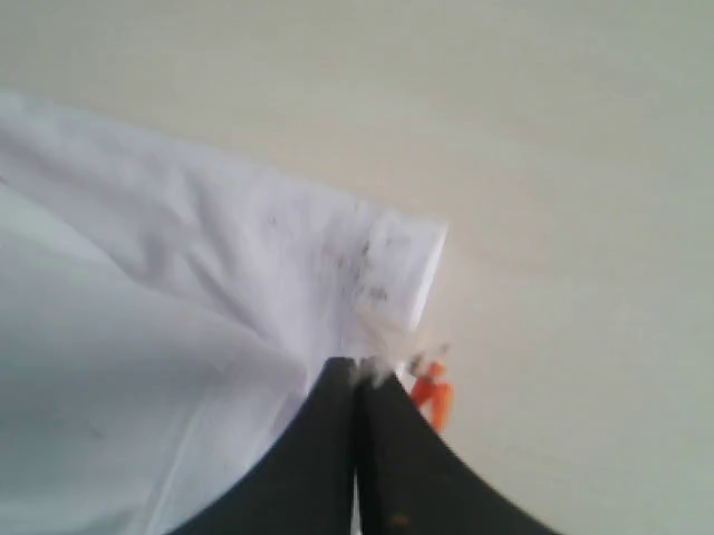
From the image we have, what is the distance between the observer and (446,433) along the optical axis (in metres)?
0.164

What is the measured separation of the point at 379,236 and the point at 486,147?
0.148 feet

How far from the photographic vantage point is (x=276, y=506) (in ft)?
0.215

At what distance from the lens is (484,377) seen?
16.7 centimetres

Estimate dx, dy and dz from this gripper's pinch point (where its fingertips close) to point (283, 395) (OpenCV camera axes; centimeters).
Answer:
(-2.1, 1.3, 4.7)

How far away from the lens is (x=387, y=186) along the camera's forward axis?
0.178m

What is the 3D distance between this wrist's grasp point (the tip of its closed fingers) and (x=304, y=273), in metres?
0.060

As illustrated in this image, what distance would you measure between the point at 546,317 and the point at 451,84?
8.1 cm

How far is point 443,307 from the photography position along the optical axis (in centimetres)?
17.0

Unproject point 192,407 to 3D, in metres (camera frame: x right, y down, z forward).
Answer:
(-0.050, 0.049, 0.168)

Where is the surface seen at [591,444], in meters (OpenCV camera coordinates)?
(0.069, 0.058, 0.162)

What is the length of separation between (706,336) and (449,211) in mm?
84

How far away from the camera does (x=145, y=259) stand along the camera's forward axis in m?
0.177

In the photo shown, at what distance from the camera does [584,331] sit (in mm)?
167

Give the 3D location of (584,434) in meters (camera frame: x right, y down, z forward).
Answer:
(0.067, 0.055, 0.163)

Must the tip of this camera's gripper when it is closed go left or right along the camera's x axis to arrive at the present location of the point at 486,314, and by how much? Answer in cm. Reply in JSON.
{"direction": "right", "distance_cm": 4.1}

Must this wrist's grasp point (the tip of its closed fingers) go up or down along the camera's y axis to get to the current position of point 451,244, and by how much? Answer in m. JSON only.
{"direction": "up", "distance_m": 0.033}

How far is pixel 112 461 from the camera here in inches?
6.50

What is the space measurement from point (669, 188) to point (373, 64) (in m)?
0.102

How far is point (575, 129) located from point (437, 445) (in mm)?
128

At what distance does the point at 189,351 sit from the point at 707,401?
0.155m

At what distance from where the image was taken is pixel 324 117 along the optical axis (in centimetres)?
18.3
